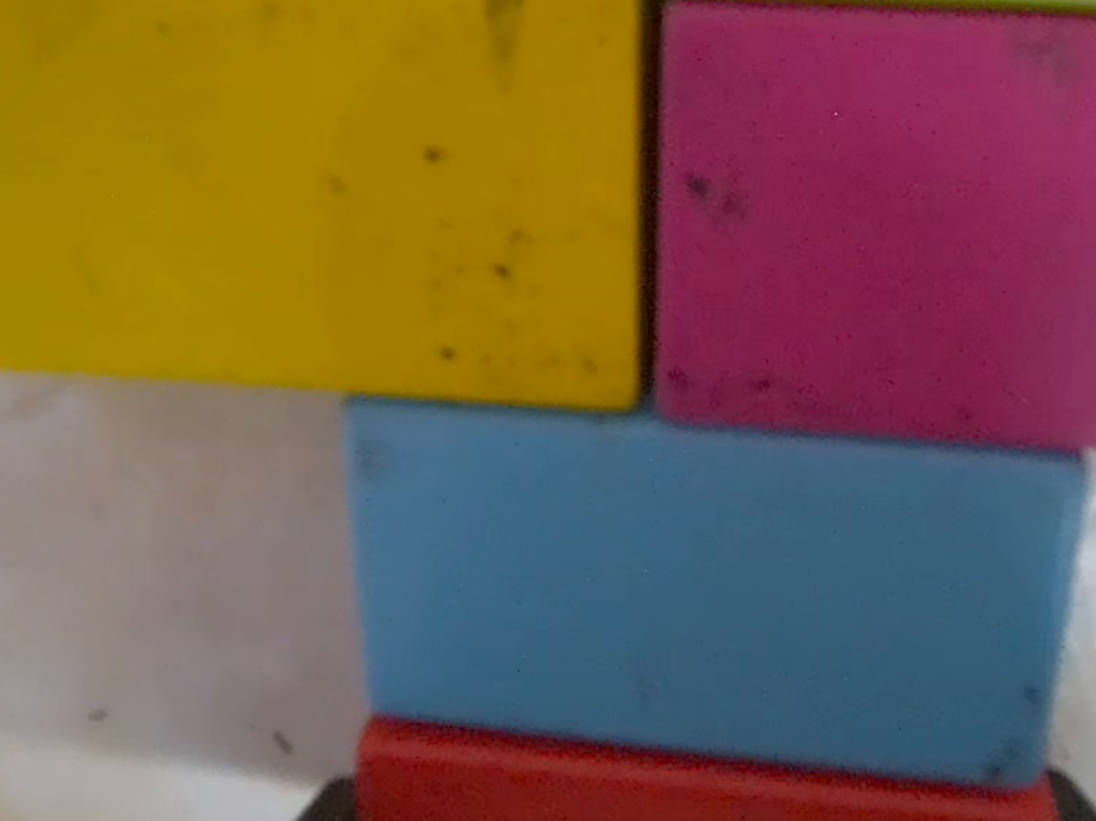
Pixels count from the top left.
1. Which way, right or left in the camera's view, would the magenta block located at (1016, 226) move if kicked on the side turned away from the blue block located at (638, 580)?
left
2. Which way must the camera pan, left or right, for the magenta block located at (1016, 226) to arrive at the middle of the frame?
right
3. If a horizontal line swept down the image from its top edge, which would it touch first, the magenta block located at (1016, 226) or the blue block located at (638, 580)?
the magenta block
